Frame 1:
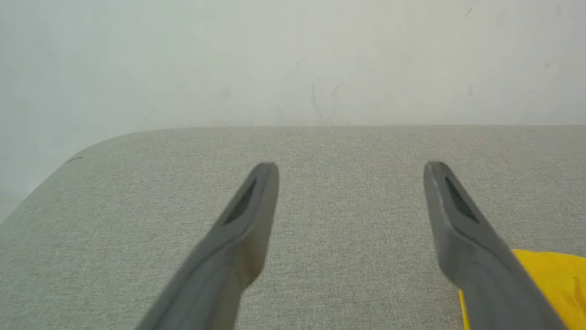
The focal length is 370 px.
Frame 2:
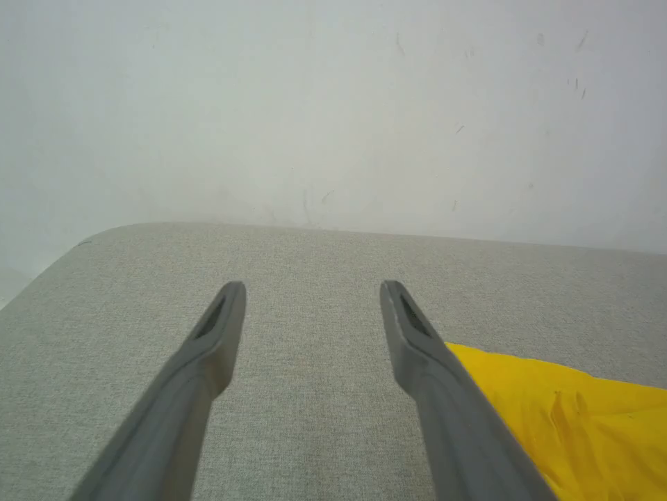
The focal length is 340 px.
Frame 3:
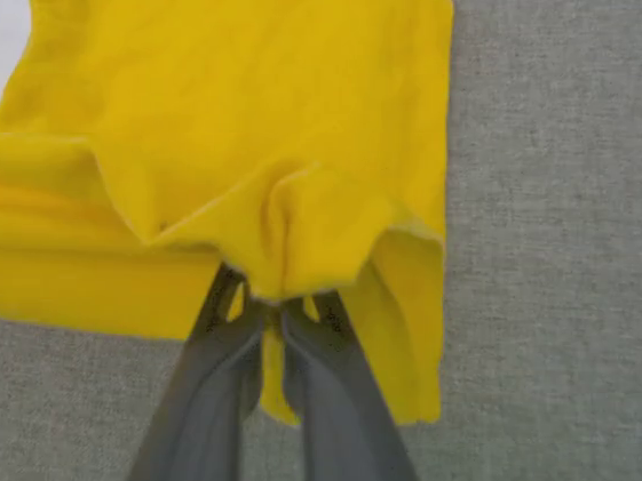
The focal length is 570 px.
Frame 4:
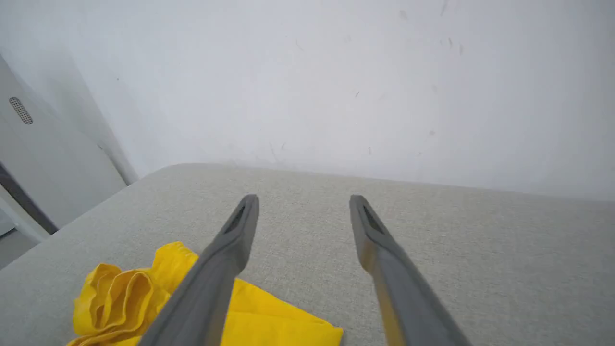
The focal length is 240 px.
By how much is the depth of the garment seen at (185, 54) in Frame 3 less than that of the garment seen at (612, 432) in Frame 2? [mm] 37 mm
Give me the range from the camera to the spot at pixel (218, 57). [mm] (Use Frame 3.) roughly 170 mm
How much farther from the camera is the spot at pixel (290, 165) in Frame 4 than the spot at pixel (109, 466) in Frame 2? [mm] 639 mm
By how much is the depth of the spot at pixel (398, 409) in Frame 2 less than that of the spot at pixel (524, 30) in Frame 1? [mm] 293 mm
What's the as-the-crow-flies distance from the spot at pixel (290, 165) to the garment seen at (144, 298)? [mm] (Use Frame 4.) roughly 509 mm
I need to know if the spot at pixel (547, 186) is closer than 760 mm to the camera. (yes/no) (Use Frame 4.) yes
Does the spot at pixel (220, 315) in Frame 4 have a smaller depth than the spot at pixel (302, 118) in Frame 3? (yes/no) yes
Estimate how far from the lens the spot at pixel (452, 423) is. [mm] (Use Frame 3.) roughly 144 mm
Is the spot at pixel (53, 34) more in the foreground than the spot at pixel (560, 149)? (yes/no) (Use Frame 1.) no
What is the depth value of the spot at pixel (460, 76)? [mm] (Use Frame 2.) roughly 504 mm
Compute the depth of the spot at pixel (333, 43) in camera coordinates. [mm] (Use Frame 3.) roughly 166 mm
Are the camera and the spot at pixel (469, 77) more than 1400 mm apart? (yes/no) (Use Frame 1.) no
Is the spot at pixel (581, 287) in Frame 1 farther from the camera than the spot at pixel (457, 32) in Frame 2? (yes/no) no
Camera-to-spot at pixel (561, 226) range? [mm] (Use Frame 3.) roughly 153 mm
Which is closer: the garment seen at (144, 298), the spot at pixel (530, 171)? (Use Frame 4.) the garment seen at (144, 298)
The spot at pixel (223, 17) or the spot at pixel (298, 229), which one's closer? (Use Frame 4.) the spot at pixel (298, 229)
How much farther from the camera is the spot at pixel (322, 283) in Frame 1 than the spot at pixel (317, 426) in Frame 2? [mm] 51 mm
